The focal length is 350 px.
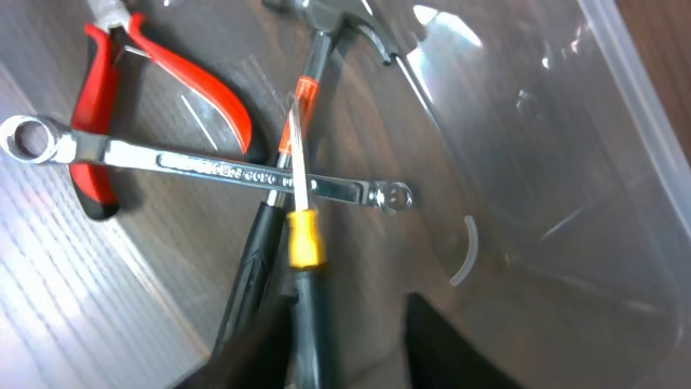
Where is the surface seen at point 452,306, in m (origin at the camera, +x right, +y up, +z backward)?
(0.061, -0.063, -0.194)

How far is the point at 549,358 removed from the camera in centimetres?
19.6

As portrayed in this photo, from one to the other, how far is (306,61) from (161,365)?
16.4 centimetres

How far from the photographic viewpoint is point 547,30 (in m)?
0.195

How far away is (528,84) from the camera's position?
19.5cm

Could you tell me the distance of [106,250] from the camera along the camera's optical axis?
16.5cm

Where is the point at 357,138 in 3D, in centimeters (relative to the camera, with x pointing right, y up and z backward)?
(0.8, 2.8, -18.1)

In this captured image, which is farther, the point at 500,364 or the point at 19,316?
the point at 500,364

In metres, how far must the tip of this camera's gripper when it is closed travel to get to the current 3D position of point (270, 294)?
0.089

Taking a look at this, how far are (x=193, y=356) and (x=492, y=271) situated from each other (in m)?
0.164

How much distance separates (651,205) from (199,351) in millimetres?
264

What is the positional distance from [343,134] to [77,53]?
128 mm

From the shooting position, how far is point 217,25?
0.545 ft

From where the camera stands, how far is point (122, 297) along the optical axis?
167mm

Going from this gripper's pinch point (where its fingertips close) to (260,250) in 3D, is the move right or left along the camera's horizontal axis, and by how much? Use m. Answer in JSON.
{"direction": "left", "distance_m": 0.037}

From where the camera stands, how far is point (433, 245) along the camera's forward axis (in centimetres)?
19.0

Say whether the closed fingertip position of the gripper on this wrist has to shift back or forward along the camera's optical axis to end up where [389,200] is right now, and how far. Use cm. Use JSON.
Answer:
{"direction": "forward", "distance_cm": 8.3}

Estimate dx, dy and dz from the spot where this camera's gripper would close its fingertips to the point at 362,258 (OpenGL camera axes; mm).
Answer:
(11, 0, -90)

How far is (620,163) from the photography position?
199mm

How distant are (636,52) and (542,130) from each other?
0.078m

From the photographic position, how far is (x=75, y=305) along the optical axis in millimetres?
164

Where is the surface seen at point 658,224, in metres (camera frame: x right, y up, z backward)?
(0.185, -0.018, -0.204)

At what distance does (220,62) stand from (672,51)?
0.261 meters

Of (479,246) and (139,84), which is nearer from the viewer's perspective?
(139,84)

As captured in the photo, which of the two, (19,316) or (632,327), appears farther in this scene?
(632,327)
